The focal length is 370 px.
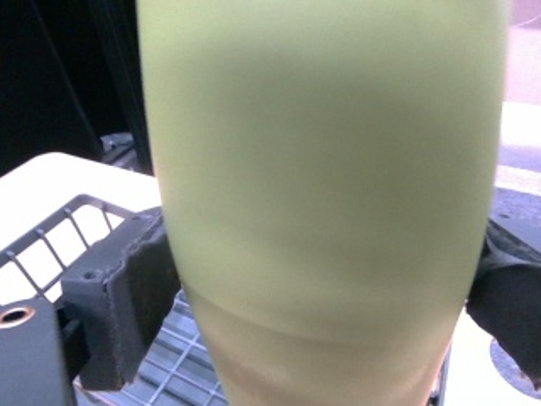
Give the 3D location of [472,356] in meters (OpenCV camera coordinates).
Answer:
(0.139, 0.105, 0.246)

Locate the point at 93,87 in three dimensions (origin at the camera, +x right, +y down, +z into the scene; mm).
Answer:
(-621, -408, 1313)

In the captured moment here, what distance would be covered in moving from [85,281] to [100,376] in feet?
0.071

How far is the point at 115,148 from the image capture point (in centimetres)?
167.9

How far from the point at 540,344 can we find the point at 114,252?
0.278 ft

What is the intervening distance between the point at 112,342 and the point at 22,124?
1267 mm

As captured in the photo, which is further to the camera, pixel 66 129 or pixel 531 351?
pixel 66 129

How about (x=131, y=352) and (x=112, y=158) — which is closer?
(x=131, y=352)

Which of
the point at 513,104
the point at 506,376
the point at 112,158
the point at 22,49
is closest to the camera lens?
the point at 506,376

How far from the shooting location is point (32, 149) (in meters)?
1.149

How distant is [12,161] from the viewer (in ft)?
3.596

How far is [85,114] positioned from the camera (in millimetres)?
1309

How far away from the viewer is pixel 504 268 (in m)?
0.073

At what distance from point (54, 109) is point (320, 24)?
1.362 m

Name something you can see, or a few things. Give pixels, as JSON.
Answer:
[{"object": "bottle", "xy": [325, 170]}]

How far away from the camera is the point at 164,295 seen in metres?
0.086

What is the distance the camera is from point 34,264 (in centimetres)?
34.1

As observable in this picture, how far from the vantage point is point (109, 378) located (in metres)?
0.073
